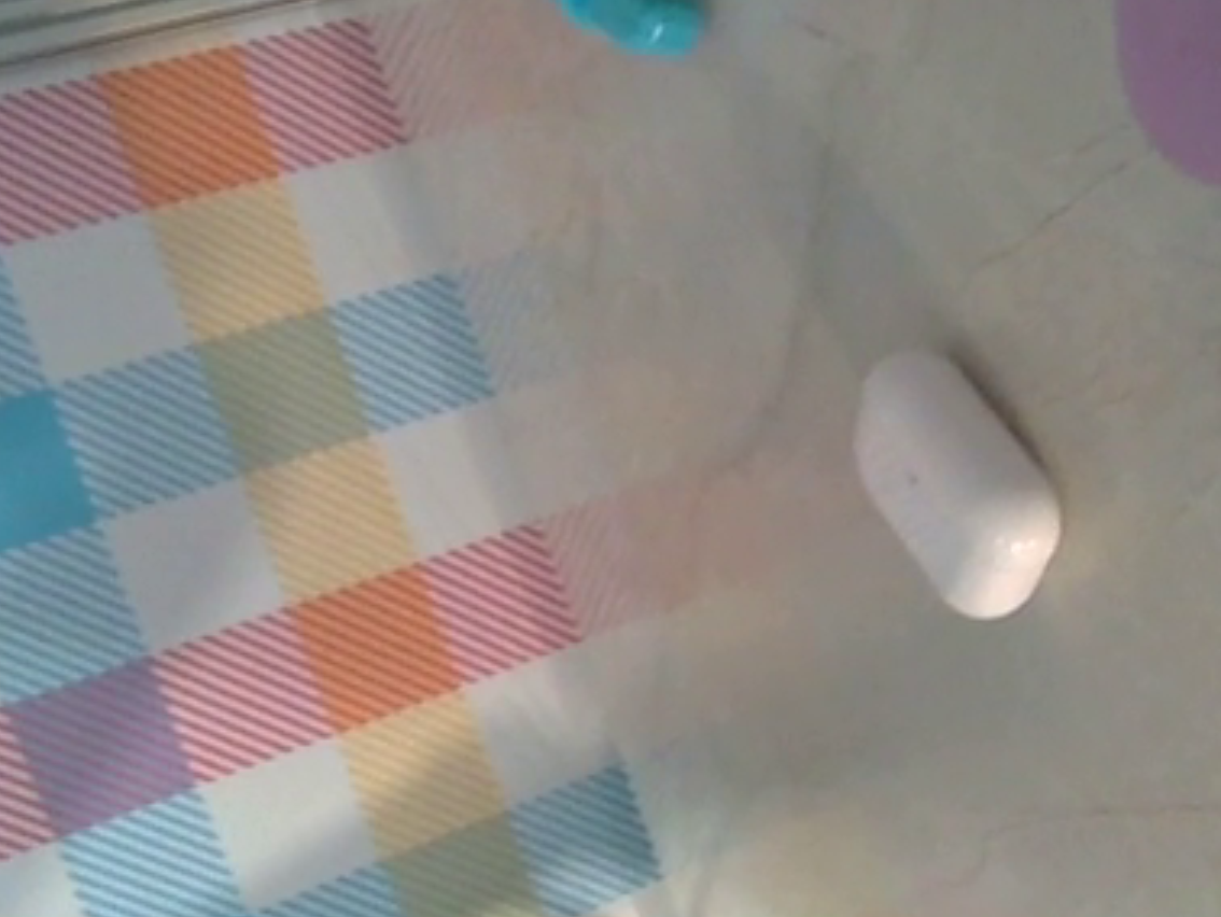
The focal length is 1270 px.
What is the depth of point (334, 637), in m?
0.815
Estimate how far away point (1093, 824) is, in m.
0.301
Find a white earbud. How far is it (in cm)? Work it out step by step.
Position in the image: (957, 482)
Edges: (872, 369), (1035, 590)
Span in pixels = √((1035 - 872)² + (590 - 369)²) = 275 px
Actual span ≈ 6.1 cm
Depth = focal length × actual span / span in pixels = 1270 × 6.1 / 275 = 28.2 cm
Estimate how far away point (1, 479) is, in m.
0.762
